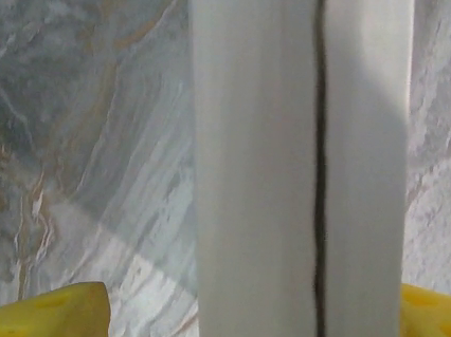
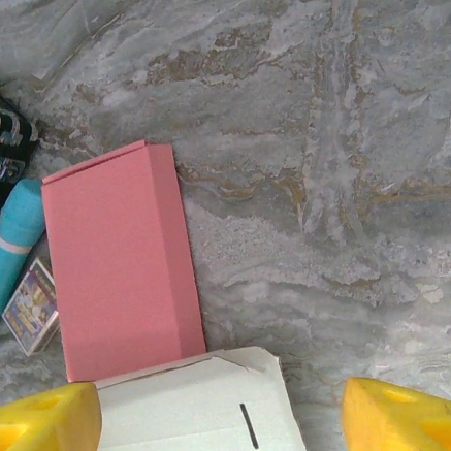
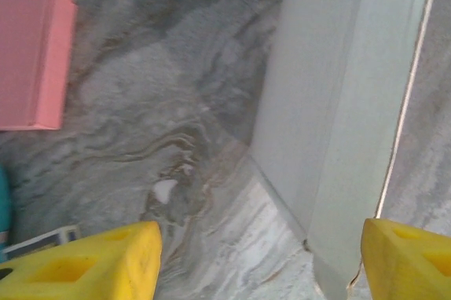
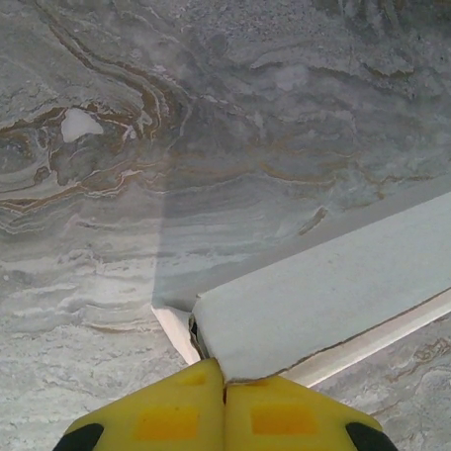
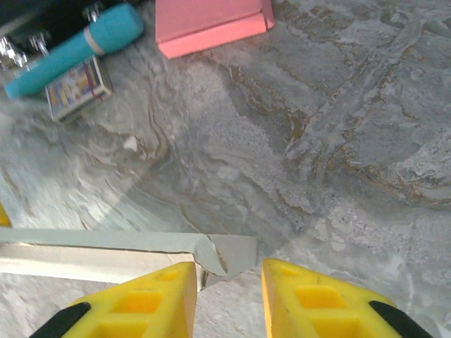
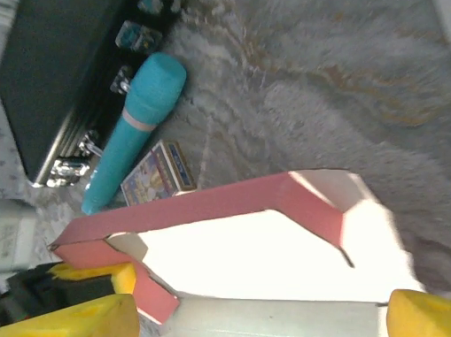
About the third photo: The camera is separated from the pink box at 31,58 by 27.2 centimeters.
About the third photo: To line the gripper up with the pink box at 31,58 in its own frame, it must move 0.6 centimeters up.
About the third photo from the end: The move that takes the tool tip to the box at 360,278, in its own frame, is 3.6 centimeters right, 1.9 centimeters up and 1.8 centimeters forward.
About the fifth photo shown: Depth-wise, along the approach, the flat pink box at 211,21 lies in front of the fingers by 28.4 centimeters.
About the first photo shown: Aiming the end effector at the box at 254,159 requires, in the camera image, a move up.
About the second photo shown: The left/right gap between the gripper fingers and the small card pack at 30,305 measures 19.4 centimeters left.
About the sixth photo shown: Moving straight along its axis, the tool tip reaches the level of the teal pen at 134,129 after 26.3 centimeters.
